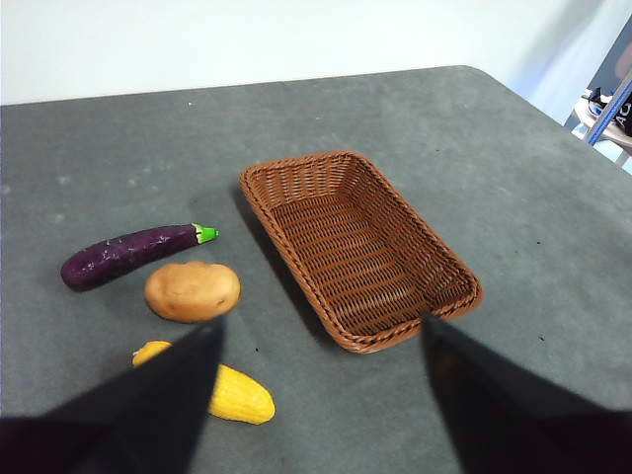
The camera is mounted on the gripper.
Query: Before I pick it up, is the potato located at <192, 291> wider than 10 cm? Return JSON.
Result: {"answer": false}
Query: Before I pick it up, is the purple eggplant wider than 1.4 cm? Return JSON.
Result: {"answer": true}
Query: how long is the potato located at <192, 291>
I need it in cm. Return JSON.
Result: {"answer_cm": 9.1}
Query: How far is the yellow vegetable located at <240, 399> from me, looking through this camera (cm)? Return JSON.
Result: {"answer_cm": 39.0}
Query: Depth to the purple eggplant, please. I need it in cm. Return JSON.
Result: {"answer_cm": 46.6}
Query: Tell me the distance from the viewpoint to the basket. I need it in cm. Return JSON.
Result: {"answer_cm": 57.0}
